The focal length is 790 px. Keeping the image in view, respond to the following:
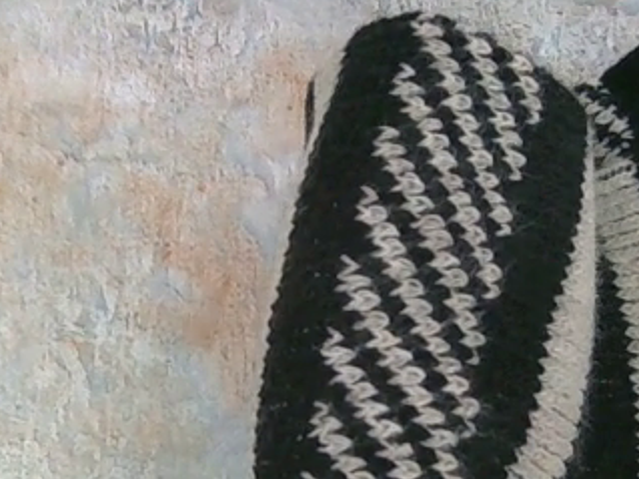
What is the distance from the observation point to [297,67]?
0.441ft

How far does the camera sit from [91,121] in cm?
12.9

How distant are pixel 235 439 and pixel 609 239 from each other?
0.198 ft

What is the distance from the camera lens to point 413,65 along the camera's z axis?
0.282 feet

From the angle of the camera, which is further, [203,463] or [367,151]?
[203,463]

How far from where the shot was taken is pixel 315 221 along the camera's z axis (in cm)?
8.2

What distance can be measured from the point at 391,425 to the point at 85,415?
0.055m

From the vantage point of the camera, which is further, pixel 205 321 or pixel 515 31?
pixel 515 31

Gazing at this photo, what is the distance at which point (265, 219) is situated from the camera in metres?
0.124

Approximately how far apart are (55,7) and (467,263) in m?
0.092

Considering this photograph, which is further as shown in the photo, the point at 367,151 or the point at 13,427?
the point at 13,427

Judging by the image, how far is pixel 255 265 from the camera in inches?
4.75

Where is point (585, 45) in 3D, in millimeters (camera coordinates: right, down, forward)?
(46, -33, 138)

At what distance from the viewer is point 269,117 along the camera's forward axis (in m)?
0.130

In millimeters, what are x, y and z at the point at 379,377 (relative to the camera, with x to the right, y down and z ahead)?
(6, 14, 76)

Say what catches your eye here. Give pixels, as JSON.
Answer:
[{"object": "black striped sock", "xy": [599, 349]}]

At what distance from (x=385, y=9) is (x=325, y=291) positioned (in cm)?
7.6

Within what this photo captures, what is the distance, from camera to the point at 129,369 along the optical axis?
114 mm
